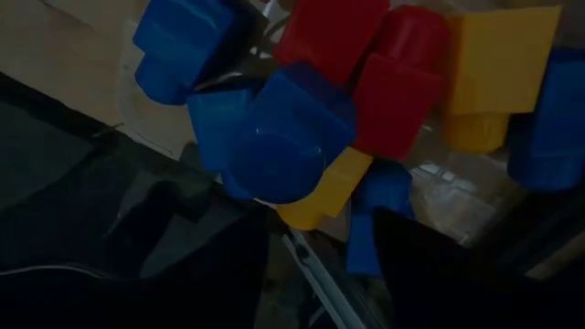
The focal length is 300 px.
> The small blue hollow plastic brick at pixel x=547, y=132 sits toward which compass direction, east or west, if this photo was taken with the camera level and looking north?
East
> In a sideways sweep starting at the far left edge of the camera view, does the gripper line up with the small blue hollow plastic brick at pixel x=547, y=132 after or before its current spot?
After
> If a banner gradually covered the image from the bottom up, which of the small blue hollow plastic brick at pixel x=547, y=132 or the red block at pixel x=332, y=26 would be hidden first?
The small blue hollow plastic brick
